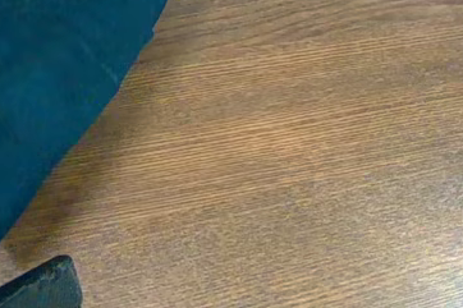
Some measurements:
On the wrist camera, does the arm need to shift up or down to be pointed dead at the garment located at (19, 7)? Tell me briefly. I'd say up.
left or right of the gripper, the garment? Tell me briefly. Left, as far as I can tell.
